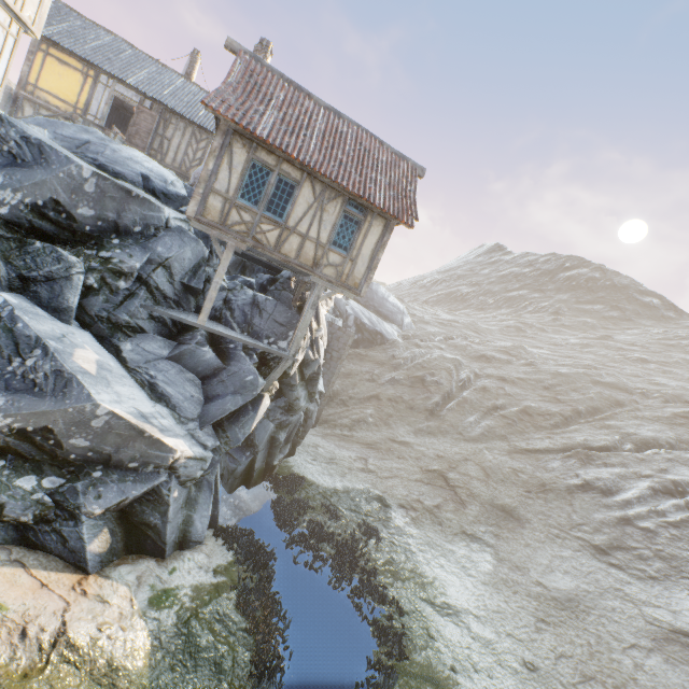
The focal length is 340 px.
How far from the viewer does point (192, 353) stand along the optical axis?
1141 cm

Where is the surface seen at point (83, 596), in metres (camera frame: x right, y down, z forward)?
(-5.54, 5.36, 7.31)

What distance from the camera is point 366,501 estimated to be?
17.9m

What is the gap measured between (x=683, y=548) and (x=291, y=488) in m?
19.4

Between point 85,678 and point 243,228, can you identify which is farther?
point 243,228

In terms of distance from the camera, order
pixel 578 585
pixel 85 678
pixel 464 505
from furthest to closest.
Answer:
pixel 464 505 > pixel 578 585 > pixel 85 678

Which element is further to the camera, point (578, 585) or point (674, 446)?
point (674, 446)

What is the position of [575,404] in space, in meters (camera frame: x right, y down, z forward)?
(21.85, 5.65, 32.59)

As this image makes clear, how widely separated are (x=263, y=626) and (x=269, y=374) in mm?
7732

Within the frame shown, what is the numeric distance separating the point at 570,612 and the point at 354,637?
30.4 ft

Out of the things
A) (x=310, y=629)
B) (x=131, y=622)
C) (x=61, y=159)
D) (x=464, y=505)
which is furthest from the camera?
(x=464, y=505)

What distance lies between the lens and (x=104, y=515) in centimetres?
867

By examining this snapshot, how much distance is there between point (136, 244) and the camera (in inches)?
409

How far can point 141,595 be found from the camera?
8.09 metres

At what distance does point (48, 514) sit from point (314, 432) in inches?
714

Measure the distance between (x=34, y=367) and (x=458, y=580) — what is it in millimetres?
16114

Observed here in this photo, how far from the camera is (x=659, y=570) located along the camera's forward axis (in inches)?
625

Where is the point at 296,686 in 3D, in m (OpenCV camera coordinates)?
(-1.18, 8.40, 8.47)

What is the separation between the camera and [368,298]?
4678 centimetres

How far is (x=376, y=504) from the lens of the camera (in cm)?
1777

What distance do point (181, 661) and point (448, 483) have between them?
1654 centimetres

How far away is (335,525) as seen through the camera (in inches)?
608

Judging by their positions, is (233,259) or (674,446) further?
(674,446)
